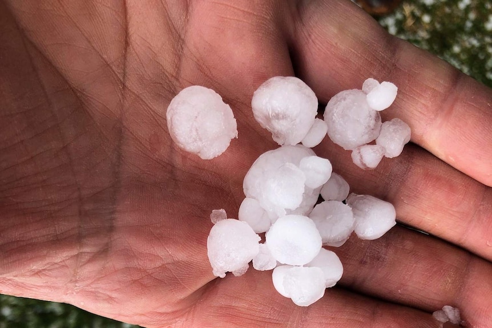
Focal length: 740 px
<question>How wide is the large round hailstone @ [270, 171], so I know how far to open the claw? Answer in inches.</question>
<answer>0.7</answer>
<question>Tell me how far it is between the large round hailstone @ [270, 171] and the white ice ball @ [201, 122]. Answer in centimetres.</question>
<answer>2.1</answer>
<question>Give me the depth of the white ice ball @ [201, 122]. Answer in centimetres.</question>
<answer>18.1</answer>
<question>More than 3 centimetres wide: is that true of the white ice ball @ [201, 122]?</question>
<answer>no</answer>
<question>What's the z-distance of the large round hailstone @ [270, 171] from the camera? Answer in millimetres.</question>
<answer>183</answer>
